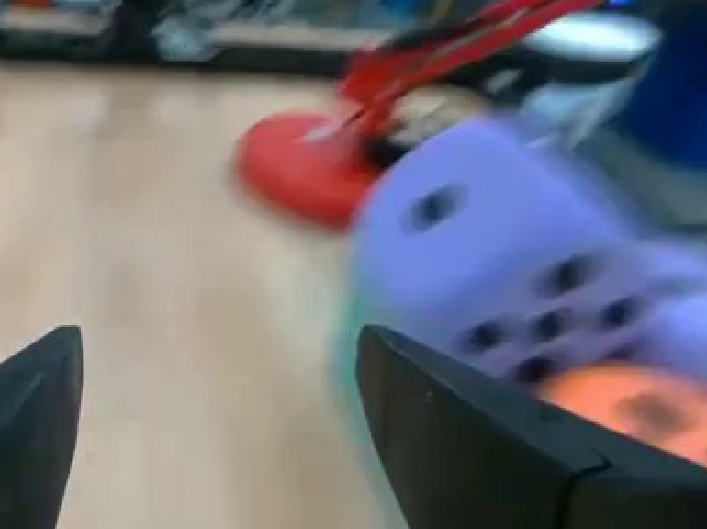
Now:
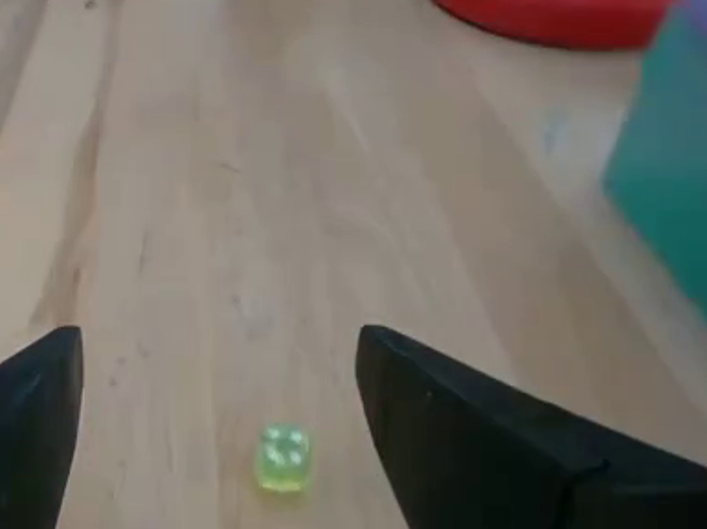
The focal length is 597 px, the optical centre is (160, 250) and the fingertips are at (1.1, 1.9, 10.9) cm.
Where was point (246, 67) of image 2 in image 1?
[75, 238]
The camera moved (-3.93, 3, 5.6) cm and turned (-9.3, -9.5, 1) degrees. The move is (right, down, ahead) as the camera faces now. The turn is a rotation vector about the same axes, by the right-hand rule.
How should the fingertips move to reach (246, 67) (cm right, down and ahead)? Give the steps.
Match in image 1: (75, 238)
Lens distortion: small
With the camera's turn undone = (75, 238) rotated by (9.3, 9.5, -1) degrees = (173, 141)
Disparity in y = 141 - 67 = 74 px
Pixels from centre = 141 - 250 = -109 px
Depth = (focal length * move down - pixels from centre * move ahead) / disparity = (597 * 3 - (-109) * 5.6) / 74 = (1791 - (-610.4)) / 74 = 2401.4 / 74 = 32.5 cm
Right of the camera = (x - centre x) * depth / focal length = (246 - 160) * 32.5 / 597 = 4.7 cm
Down from the camera = (y - centre y) * depth / focal length = (67 - 250) * 32.5 / 597 = -10.0 cm
From the fingertips = (right, down, depth) - fingertips = (4.7, -10.0, 32.5) - (1.1, 1.9, 10.9) = (3.6, -11.9, 21.6) cm
Between the fingers? no
